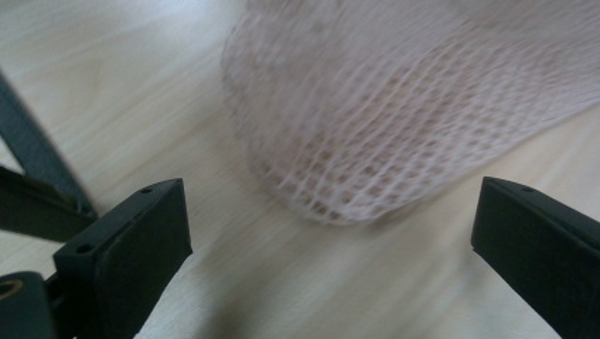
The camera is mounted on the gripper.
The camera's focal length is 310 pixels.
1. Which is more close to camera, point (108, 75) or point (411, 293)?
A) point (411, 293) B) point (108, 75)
A)
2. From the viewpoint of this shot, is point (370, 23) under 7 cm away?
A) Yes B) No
B)
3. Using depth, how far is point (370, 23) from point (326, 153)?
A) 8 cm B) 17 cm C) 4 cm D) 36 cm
A)
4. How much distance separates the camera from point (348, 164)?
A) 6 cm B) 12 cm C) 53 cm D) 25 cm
B)
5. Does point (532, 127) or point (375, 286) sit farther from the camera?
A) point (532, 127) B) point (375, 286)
A)
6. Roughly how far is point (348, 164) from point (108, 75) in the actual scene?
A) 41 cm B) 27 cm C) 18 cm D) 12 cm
D)
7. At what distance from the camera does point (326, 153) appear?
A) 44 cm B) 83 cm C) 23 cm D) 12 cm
D)
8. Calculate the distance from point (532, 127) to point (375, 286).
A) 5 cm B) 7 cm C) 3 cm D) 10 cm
D)
